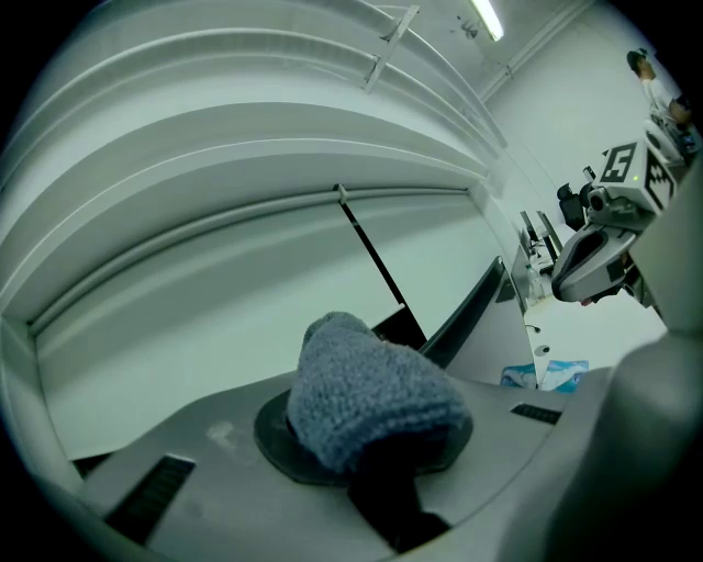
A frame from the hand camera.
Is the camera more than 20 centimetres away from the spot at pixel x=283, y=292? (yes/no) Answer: Yes
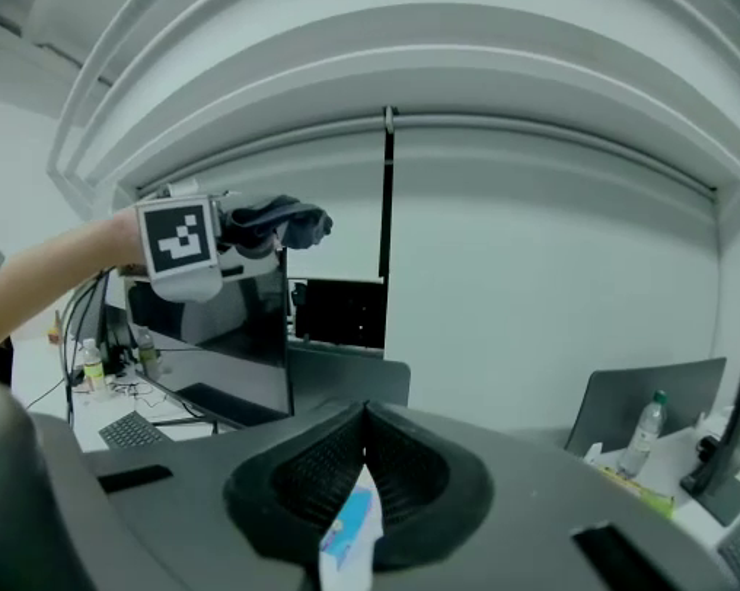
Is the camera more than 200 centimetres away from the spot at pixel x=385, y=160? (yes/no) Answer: No
